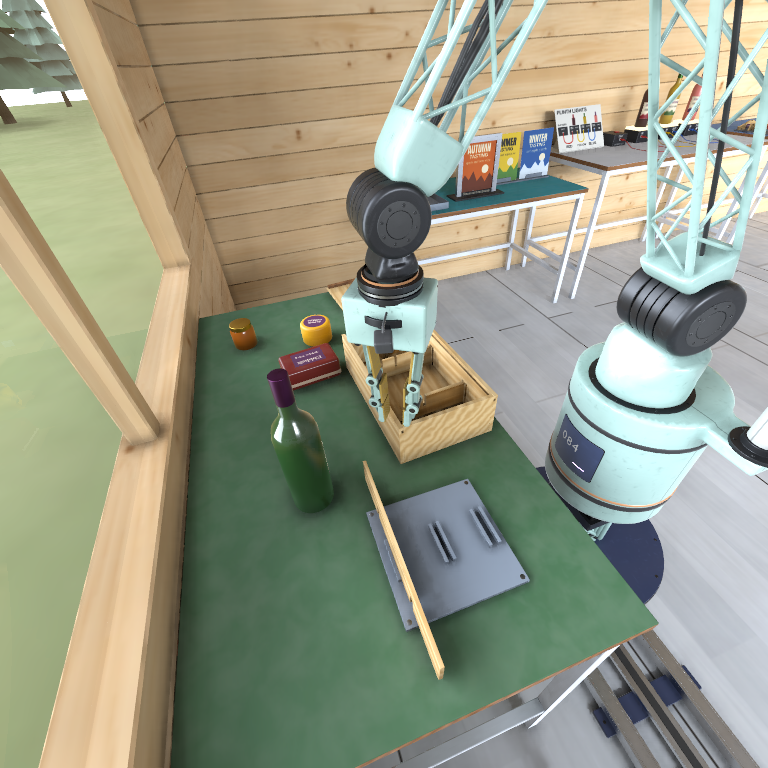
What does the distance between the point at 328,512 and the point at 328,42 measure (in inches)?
96.10

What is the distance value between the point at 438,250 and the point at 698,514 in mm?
2281

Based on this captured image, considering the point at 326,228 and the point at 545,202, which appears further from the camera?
the point at 326,228

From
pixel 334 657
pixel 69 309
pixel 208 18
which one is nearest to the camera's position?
pixel 334 657

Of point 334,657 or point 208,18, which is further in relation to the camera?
point 208,18

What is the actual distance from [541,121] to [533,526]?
2959 mm

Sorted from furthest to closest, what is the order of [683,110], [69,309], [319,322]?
[683,110], [319,322], [69,309]

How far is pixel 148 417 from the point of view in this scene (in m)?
0.761

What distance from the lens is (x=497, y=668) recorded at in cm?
51.9

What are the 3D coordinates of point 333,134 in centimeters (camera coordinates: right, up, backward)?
(-30.0, 148.3, -230.1)

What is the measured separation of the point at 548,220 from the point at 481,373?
5.712 ft

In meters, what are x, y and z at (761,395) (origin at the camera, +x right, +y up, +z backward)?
(1.924, -0.059, -1.974)

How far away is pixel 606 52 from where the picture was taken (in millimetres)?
2513

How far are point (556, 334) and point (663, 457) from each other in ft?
6.112

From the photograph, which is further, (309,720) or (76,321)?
(76,321)

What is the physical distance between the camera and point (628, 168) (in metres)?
2.305

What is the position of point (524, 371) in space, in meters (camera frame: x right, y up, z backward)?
(0.807, 0.072, -2.224)

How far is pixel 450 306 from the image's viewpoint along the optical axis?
2831 mm

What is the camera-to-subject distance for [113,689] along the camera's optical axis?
1.529ft

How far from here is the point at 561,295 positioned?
112.61 inches

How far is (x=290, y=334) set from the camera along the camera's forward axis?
1.180 m

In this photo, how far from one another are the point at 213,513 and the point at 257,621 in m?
0.224

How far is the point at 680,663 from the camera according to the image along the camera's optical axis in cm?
115.7
